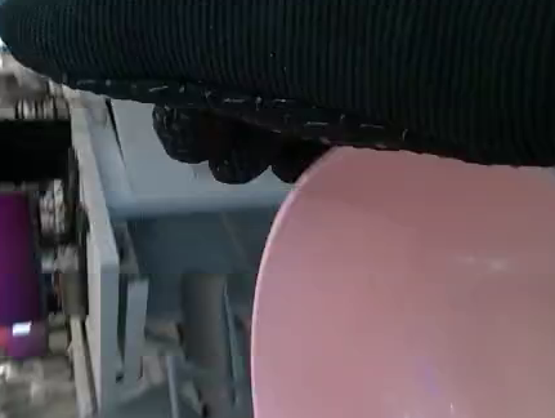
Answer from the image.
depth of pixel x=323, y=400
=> 16.4 cm
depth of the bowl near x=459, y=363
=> 15.5 cm
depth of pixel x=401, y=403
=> 16.3 cm
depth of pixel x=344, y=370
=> 16.2 cm
